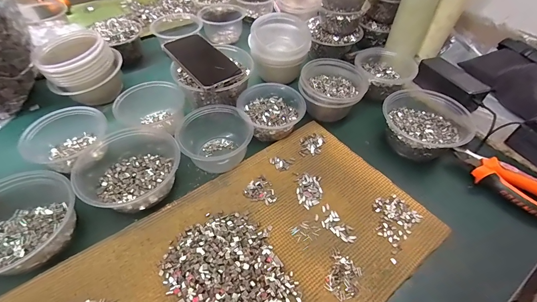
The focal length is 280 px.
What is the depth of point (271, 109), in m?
0.462
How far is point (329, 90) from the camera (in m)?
0.476
